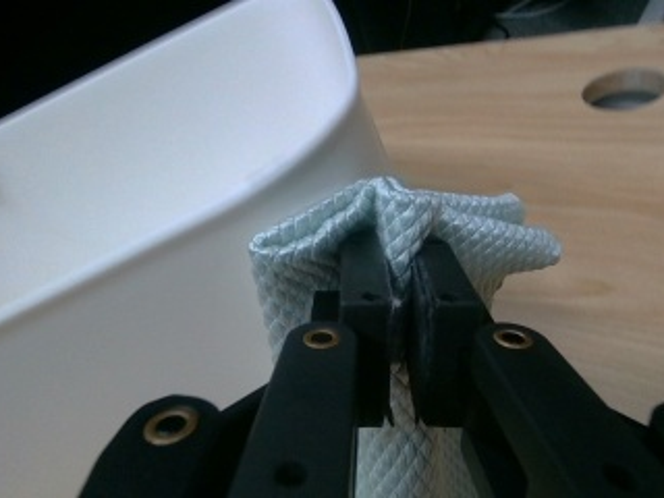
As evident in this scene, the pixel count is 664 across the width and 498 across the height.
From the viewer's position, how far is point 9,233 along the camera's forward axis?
0.268m

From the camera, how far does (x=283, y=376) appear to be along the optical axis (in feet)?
0.205

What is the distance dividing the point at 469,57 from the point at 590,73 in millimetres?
116

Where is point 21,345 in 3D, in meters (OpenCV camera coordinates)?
(-0.077, 0.024, 0.114)

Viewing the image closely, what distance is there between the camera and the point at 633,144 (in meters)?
0.256

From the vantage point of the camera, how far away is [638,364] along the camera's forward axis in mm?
177

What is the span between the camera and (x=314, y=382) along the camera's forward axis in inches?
2.40

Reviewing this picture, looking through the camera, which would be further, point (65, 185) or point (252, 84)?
point (65, 185)

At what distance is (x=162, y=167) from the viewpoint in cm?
26.0

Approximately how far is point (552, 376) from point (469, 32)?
189.9cm

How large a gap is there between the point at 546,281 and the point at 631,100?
0.530 ft

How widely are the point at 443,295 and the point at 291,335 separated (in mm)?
26

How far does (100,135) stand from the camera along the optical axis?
0.844 feet

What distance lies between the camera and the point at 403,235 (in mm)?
95

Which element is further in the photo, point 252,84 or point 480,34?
point 480,34

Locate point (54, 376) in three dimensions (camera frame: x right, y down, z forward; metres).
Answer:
(-0.074, 0.034, 0.121)

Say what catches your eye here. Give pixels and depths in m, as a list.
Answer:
- pale blue cloth (490, 245): 0.107 m

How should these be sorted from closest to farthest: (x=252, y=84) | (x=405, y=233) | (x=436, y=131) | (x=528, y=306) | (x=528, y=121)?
(x=405, y=233) → (x=528, y=306) → (x=252, y=84) → (x=528, y=121) → (x=436, y=131)
